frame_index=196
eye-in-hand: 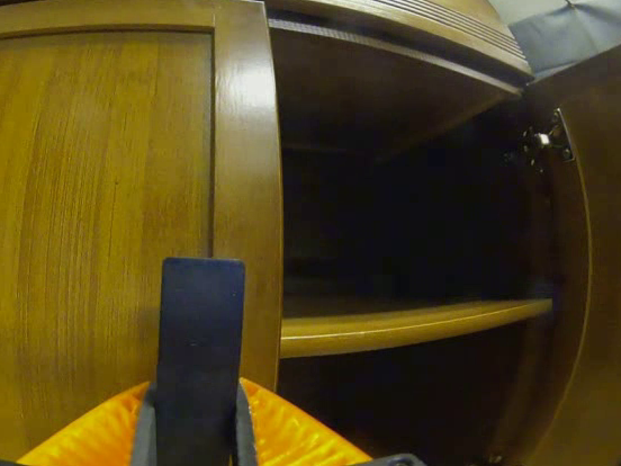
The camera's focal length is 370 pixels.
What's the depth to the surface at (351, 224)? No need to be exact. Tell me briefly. Approximately 58 cm.
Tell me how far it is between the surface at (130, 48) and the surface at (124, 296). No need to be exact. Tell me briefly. Around 15 cm.
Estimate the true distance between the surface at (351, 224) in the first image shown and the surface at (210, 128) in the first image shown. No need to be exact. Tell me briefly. They're about 43 cm apart.
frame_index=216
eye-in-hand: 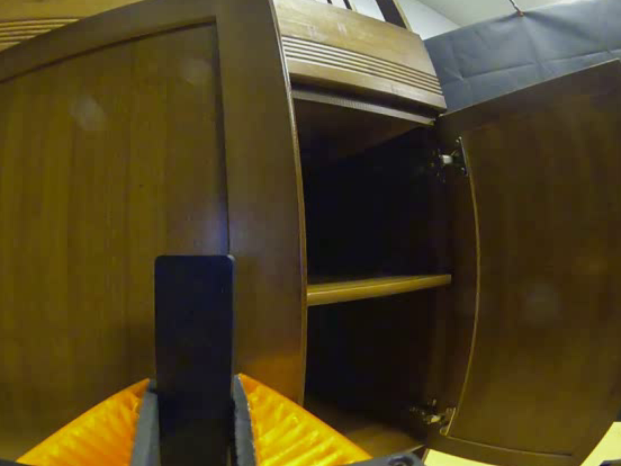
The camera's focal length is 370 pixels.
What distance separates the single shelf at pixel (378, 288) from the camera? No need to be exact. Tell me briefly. The camera is 37 cm from the single shelf at pixel (378, 288).
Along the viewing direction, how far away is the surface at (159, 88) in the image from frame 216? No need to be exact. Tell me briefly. 17 cm.
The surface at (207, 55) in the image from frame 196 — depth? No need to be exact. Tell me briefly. Approximately 17 cm.
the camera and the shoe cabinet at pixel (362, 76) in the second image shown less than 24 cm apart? Nope.
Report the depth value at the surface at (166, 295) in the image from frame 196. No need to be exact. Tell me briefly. 12 cm or so.
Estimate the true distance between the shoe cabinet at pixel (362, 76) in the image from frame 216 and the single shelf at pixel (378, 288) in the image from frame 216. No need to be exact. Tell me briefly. Looks like 27 cm.
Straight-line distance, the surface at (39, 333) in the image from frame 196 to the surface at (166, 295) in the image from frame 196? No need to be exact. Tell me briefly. Around 8 cm.
